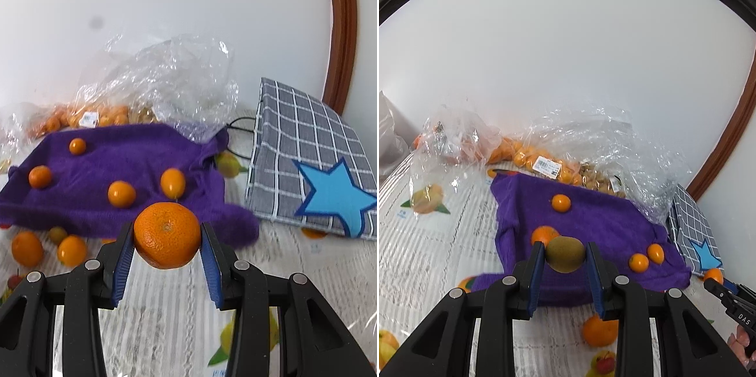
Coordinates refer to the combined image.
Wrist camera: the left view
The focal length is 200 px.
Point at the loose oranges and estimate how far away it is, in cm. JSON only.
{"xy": [121, 194], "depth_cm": 23.5}
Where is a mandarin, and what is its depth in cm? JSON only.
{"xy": [167, 234], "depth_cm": 10.0}
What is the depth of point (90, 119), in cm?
43.6
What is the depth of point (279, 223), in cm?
21.0
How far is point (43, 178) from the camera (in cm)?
27.9
